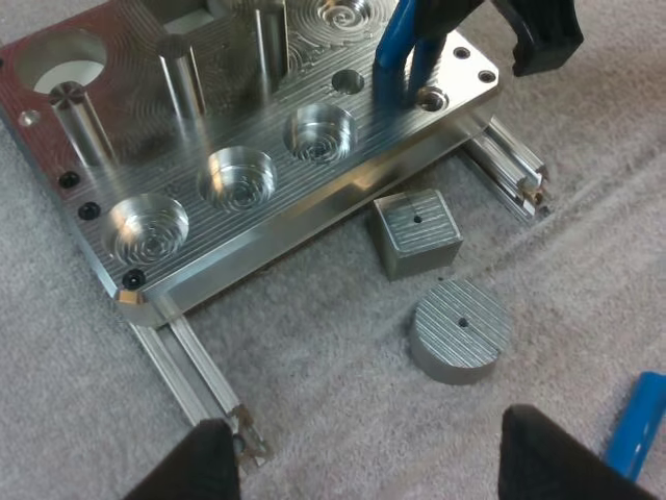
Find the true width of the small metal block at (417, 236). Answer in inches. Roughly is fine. The small metal block at (417, 236): about 2 inches.
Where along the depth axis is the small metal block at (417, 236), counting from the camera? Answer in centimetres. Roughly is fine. Maybe 35 centimetres.
